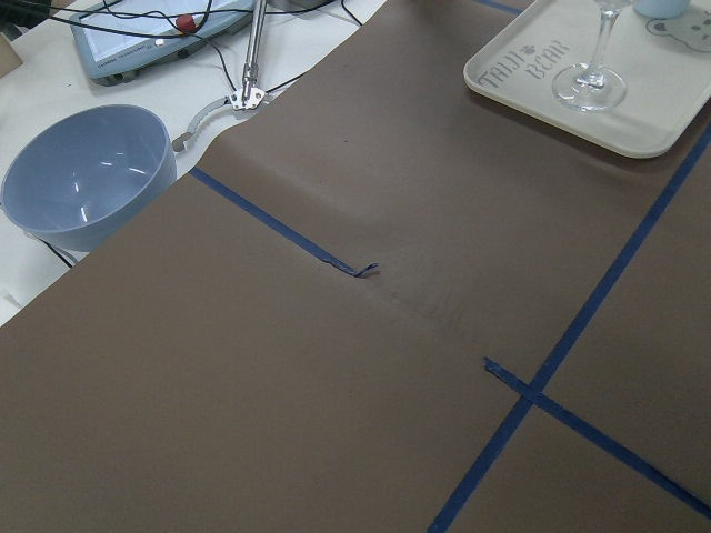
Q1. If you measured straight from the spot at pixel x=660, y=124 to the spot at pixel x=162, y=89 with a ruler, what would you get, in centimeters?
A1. It comes to 67.7 cm.

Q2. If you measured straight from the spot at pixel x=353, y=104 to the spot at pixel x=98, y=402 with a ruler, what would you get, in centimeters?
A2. It comes to 38.6 cm.

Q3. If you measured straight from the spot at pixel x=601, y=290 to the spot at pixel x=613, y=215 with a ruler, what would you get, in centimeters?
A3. It comes to 7.7 cm.

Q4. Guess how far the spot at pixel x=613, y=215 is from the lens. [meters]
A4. Roughly 0.443 m from the viewpoint.

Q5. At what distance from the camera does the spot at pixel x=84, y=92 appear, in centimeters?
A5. It's 82.3 cm away.

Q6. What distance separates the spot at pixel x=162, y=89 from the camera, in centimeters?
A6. Close to 79.6 cm.

